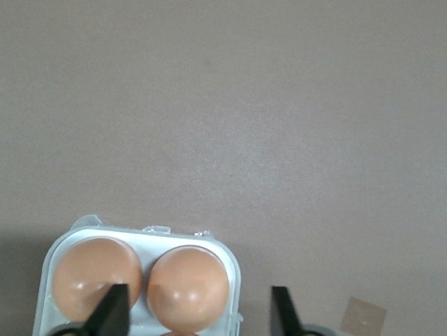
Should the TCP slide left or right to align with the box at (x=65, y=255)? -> left
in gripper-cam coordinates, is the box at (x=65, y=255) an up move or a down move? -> up
